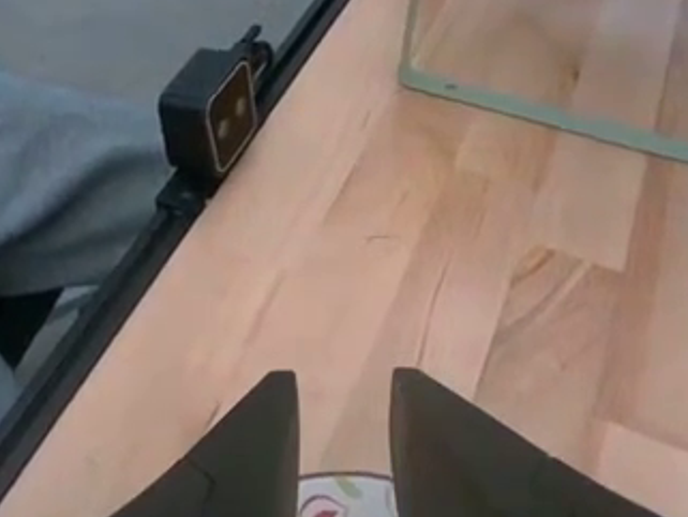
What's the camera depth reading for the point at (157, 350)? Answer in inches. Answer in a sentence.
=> From where the picture was taken, the point at (157, 350) is about 11.7 inches away.
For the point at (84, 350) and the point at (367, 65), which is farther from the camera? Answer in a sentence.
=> Ranking the point at (84, 350) and the point at (367, 65) by depth, the farther comes out as the point at (367, 65).
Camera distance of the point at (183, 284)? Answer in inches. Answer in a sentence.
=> Along the camera's viewing axis, the point at (183, 284) is 12.5 inches out.
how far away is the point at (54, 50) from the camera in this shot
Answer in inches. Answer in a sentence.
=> In camera coordinates, the point at (54, 50) has a depth of 71.4 inches.
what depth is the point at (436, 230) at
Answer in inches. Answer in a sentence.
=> The point at (436, 230) is at a depth of 13.6 inches.
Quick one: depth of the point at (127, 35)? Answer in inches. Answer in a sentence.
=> The depth of the point at (127, 35) is 73.3 inches.
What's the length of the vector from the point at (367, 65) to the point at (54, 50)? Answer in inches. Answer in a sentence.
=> Between the point at (367, 65) and the point at (54, 50), the distance is 65.2 inches.
